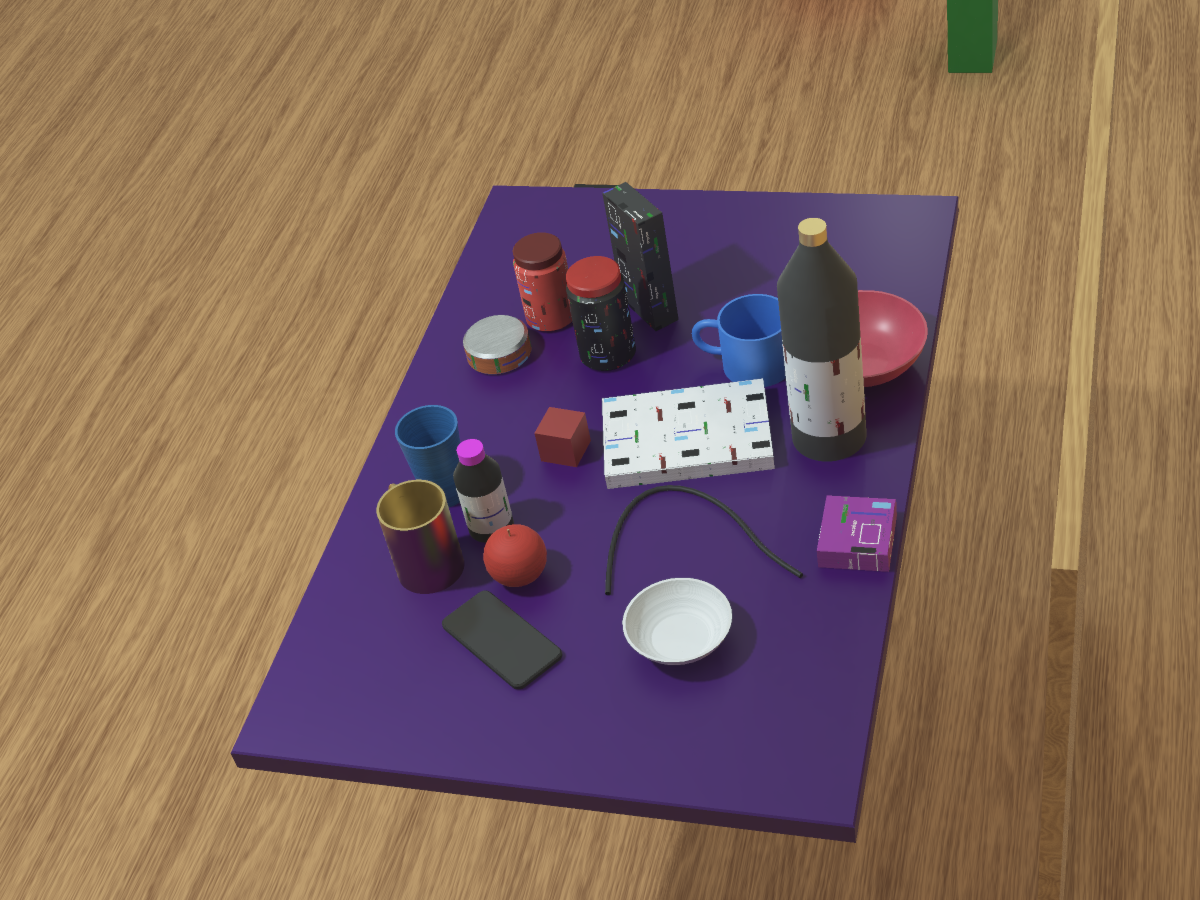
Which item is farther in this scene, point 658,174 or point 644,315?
point 658,174

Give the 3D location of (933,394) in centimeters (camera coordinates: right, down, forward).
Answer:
(63.8, -10.6, 339.6)

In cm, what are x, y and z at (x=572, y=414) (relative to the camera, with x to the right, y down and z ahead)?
(-3.3, -4.3, 213.5)

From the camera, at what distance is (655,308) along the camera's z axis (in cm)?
227.2

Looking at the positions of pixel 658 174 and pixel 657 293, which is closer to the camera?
pixel 657 293

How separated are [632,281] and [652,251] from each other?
3.20 inches

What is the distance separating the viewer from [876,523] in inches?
77.23

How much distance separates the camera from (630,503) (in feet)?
6.79

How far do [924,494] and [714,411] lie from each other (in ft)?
3.84

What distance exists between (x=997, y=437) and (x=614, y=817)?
1050mm

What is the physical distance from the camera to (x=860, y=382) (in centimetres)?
202.8

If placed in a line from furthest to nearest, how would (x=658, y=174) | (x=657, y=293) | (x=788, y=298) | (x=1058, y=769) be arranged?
1. (x=658, y=174)
2. (x=657, y=293)
3. (x=788, y=298)
4. (x=1058, y=769)

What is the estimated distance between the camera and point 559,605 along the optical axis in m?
1.98

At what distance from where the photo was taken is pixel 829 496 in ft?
6.57

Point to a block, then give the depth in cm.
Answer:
(562,436), 211.0 cm

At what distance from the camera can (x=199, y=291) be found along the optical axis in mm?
3986

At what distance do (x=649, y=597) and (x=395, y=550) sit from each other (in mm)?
291

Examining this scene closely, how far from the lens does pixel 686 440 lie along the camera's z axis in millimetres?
2110

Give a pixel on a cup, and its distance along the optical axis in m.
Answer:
[431, 446], 2.037 m
